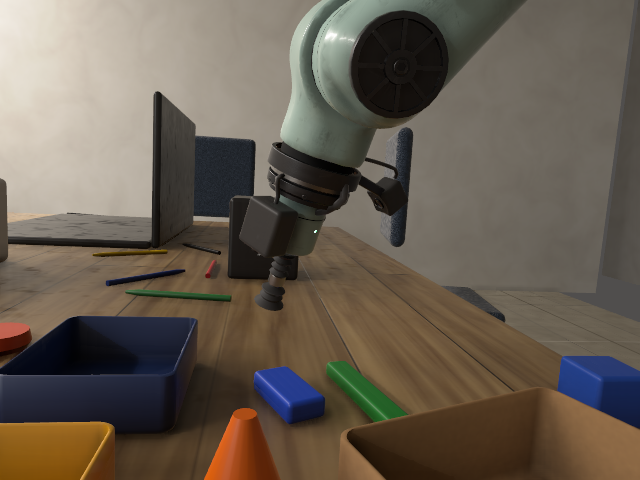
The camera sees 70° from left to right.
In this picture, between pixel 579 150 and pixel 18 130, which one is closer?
pixel 18 130

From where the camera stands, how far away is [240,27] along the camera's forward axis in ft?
12.28

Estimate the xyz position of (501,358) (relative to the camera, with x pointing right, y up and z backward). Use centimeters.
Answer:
(20.5, -13.4, -52.0)

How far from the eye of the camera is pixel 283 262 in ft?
1.19

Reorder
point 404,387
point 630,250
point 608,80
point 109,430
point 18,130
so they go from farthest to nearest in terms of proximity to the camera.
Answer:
1. point 630,250
2. point 608,80
3. point 18,130
4. point 404,387
5. point 109,430

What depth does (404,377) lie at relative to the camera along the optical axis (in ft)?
1.48

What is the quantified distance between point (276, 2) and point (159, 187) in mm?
3196

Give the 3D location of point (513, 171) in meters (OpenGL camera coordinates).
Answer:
(1.773, 0.628, -4.221)

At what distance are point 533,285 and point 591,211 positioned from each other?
0.89 metres

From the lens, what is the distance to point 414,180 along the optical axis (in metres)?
4.11

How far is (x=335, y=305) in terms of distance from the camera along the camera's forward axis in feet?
2.32

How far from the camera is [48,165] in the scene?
3.68m

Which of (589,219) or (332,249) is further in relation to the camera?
(589,219)

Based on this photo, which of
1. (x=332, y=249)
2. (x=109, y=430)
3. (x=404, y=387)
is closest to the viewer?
(x=109, y=430)

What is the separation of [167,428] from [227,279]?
524 millimetres

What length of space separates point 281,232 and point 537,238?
4521mm

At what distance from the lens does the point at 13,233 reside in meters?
1.13

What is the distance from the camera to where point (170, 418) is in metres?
0.33

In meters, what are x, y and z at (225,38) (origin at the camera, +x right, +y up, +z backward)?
(-0.767, 1.635, -3.740)

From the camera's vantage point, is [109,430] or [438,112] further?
[438,112]

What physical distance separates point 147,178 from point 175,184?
2.68 metres

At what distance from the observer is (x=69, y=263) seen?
0.91m

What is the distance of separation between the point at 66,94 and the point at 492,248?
3864 millimetres
